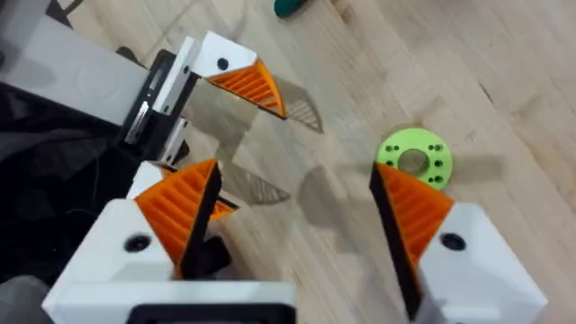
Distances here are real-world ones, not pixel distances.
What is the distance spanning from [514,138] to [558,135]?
4.6 centimetres

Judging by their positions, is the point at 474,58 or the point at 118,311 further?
the point at 474,58

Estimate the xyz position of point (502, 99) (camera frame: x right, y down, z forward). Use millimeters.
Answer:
(257, -71, 400)

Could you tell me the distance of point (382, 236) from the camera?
1.442 feet

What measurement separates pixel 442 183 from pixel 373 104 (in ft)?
0.432

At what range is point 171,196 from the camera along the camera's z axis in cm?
14.8

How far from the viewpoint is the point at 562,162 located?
0.387 metres

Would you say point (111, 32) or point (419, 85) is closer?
point (419, 85)

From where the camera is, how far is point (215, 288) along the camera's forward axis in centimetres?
9.6

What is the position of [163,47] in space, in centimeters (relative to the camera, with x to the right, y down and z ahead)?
(-20.0, -17.1, 51.1)

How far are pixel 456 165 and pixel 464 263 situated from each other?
13.53 inches

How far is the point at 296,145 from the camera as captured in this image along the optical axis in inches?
18.27

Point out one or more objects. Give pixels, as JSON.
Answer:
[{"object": "green ring", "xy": [414, 157]}]

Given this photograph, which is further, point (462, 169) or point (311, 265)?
point (311, 265)

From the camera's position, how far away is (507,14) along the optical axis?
0.397m

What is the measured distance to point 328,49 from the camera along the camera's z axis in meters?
0.450

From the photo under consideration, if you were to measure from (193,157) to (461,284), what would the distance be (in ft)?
1.484

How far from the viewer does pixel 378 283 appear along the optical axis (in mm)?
443
